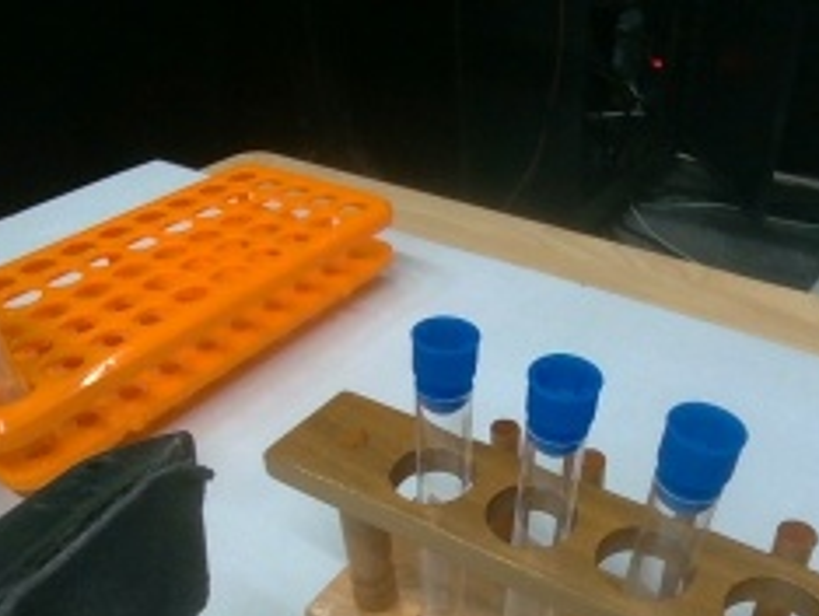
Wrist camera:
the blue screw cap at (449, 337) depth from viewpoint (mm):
184
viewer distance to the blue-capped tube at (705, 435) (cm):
15.4
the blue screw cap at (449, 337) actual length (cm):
2.1
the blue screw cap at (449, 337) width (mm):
14
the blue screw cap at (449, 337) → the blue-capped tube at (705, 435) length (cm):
6.6
